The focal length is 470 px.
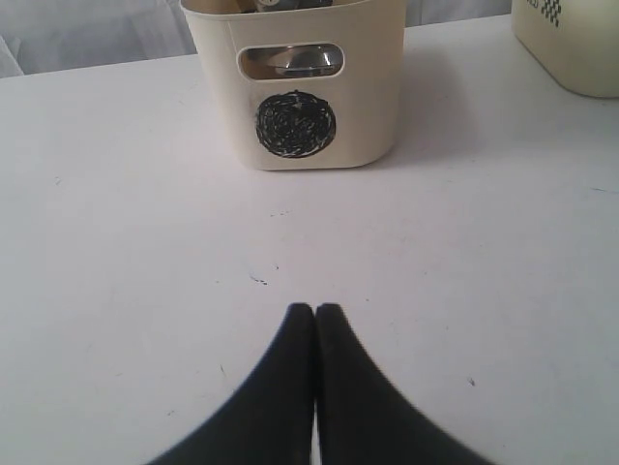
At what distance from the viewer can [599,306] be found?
28.6 cm

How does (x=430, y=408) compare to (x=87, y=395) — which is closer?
(x=430, y=408)

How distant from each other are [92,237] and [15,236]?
0.070m

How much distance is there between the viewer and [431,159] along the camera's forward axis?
424 millimetres

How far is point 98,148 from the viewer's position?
50.8 cm

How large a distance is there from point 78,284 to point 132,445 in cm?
14.4

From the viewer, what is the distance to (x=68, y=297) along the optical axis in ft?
1.116

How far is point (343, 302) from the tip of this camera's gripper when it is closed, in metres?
0.191

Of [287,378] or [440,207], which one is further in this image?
[440,207]

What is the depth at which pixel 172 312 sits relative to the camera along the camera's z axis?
319 millimetres

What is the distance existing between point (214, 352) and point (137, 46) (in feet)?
2.003

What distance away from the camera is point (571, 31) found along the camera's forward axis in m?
0.448

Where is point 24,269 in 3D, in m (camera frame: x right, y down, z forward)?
(-0.218, 0.045, 0.370)

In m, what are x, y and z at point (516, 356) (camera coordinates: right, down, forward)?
(0.115, 0.080, 0.265)

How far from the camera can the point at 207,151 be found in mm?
479

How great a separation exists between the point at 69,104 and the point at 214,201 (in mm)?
317

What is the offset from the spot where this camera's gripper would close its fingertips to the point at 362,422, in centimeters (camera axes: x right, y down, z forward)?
(0.6, -0.2, -5.1)

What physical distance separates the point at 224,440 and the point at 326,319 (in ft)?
0.152

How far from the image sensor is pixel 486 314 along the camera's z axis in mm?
289

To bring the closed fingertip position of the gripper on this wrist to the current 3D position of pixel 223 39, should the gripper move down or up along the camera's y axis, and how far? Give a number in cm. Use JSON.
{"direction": "up", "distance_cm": 15.6}

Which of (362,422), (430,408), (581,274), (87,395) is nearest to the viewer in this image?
(362,422)

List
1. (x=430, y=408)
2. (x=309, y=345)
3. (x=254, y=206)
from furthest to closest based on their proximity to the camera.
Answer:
(x=254, y=206) > (x=430, y=408) > (x=309, y=345)

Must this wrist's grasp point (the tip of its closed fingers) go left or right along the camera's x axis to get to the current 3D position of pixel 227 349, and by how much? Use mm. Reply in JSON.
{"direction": "left", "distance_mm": 50}

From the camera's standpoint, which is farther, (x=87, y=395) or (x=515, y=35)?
(x=515, y=35)

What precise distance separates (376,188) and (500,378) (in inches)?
7.30

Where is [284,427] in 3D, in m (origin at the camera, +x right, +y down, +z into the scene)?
(-0.003, 0.030, 0.067)

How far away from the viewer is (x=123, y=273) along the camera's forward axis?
0.354 metres
